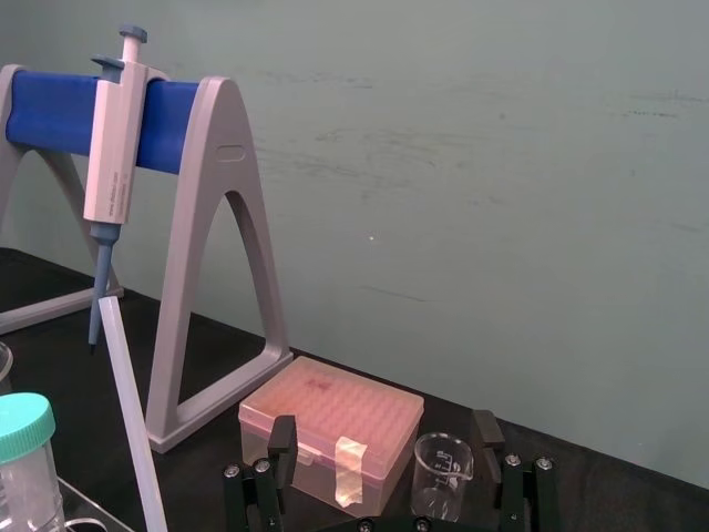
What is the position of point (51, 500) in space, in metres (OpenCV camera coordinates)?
(-0.143, 0.106, 0.201)

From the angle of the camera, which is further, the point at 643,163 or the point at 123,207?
the point at 643,163

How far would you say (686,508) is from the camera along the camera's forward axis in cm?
31.4

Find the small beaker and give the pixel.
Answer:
(440, 476)

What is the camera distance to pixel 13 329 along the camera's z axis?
47.4 cm

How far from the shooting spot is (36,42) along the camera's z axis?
3.068 feet

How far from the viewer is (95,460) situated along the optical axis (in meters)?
0.320

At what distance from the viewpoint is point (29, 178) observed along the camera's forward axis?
3.596 ft

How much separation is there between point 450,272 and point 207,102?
1.528 feet

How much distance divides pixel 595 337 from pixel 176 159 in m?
0.573

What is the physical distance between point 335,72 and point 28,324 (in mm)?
527

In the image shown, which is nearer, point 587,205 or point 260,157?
point 587,205

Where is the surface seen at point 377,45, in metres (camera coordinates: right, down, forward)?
(0.026, -0.328, 0.626)

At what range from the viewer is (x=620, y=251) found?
564 mm

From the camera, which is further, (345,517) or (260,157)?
(260,157)

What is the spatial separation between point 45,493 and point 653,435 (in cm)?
70.3

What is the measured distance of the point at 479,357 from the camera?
693 millimetres

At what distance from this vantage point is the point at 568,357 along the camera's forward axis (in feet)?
2.068
